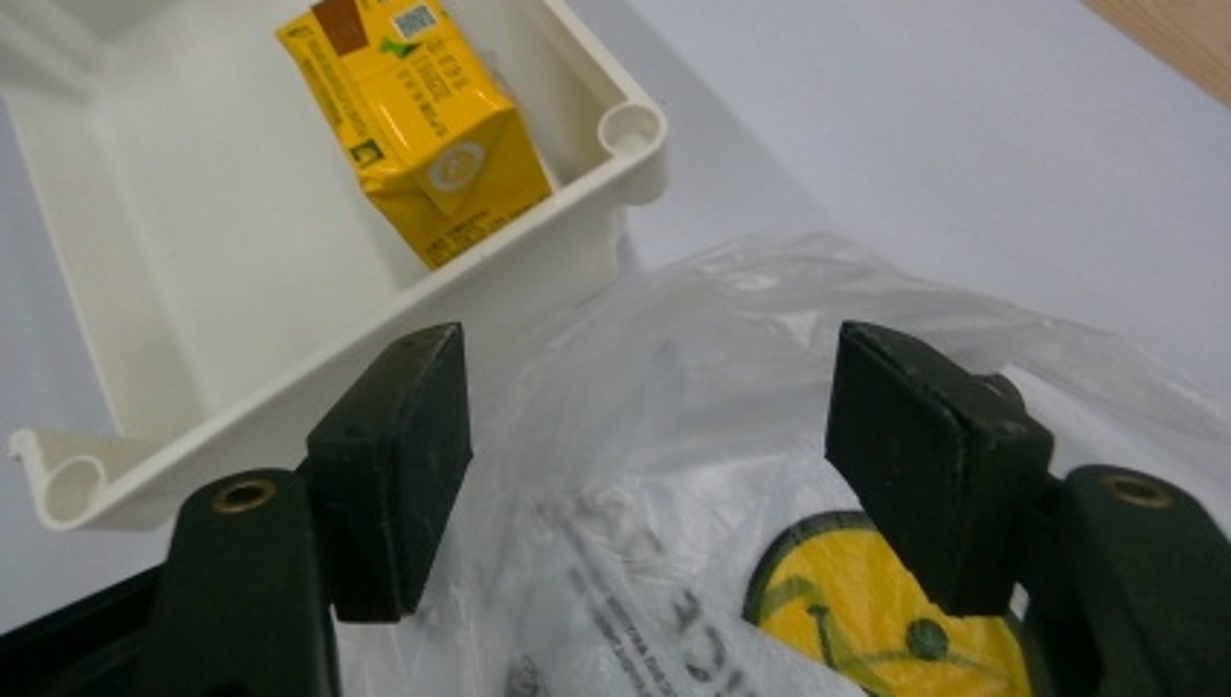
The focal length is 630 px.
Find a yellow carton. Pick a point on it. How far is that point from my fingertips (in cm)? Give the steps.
Where the fingertips would meet: at (664, 385), depth ~ 11.2 cm
Yellow carton: at (425, 120), depth ~ 14.5 cm
Forward = object depth - fingertip depth = 14.5 - 11.2 = 3.3 cm
Right of the fingertips ~ -5.2 cm
Down from the fingertips ~ -5.9 cm
Total distance = sqrt(forward**2 + right**2 + down**2) = sqrt(3.3**2 + (-5.2)**2 + (-5.9)**2) = 8.5 cm
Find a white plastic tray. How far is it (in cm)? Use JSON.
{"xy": [245, 280], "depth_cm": 26.8}
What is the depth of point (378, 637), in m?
0.21
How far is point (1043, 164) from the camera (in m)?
0.23
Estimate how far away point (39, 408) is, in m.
0.26
